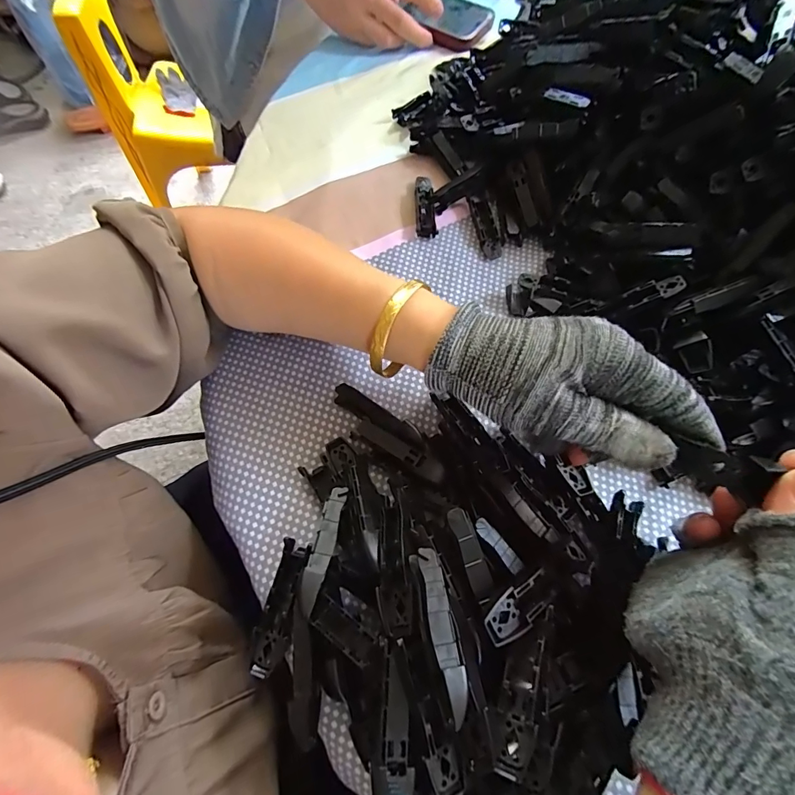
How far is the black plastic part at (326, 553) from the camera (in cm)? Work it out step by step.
Edge pixels: (343, 487), (303, 616)
True size ≈ 7.1 cm
Size in the image = √((343 - 303)² + (616 - 487)²) = 135 px
Focal length ≈ 430 px
Depth = focal length × true size / size in the image = 430 × 7.1 / 135 = 22.6 cm
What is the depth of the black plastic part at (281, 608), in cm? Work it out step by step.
Edge pixels: (302, 547), (258, 679)
True size ≈ 7.8 cm
Size in the image = √((302 - 258)² + (679 - 547)²) = 139 px
Depth = focal length × true size / size in the image = 430 × 7.8 / 139 = 24.1 cm
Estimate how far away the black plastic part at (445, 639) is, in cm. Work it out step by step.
Edge pixels: (422, 548), (463, 723)
True size ≈ 7.8 cm
Size in the image = √((463 - 422)² + (723 - 548)²) = 180 px
Depth = focal length × true size / size in the image = 430 × 7.8 / 180 = 18.6 cm
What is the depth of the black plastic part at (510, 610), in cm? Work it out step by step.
Edge pixels: (486, 631), (544, 573)
True size ≈ 3.8 cm
Size in the image = √((544 - 486)² + (631 - 573)²) = 82 px
Depth = focal length × true size / size in the image = 430 × 3.8 / 82 = 19.9 cm
